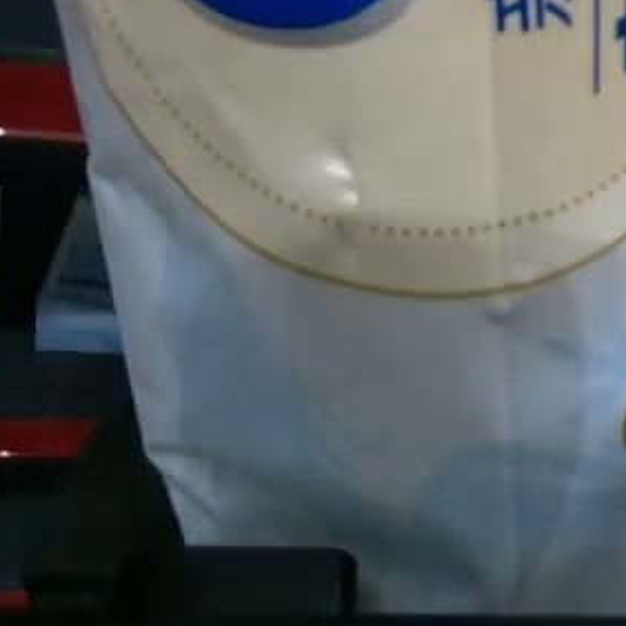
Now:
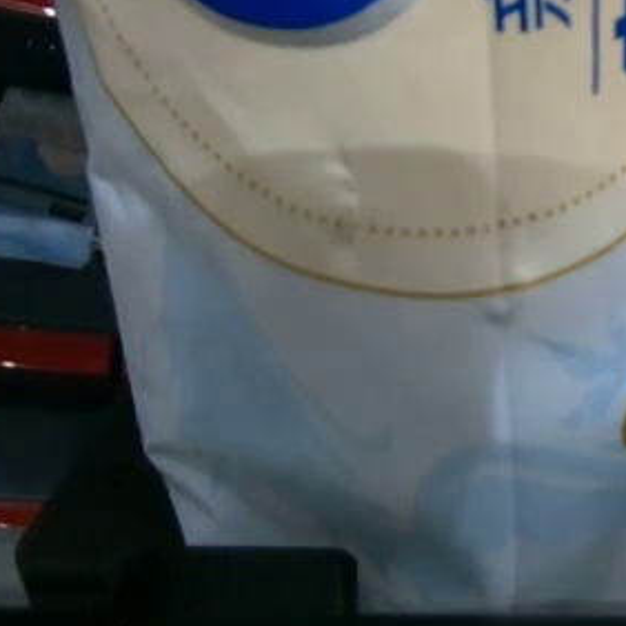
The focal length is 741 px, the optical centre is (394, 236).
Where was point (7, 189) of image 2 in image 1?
[84, 290]
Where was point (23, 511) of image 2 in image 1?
hidden
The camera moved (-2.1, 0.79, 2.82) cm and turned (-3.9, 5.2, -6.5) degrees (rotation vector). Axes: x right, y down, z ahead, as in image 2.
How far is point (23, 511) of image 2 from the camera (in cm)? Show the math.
Match in image 1: hidden, so can't triangulate
Depth by eye ≈ 91.8 cm
